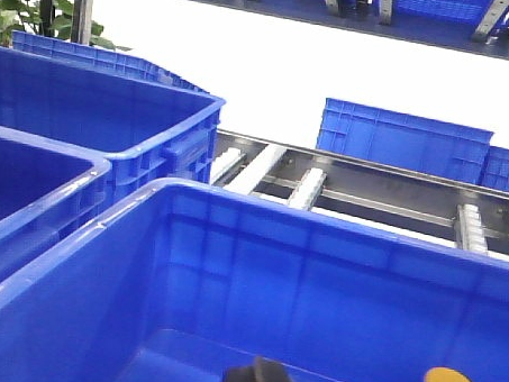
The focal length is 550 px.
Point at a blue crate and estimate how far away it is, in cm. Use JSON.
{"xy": [447, 149], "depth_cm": 115.1}
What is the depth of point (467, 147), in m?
1.138
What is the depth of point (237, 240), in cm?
46.8
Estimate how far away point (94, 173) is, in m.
0.452
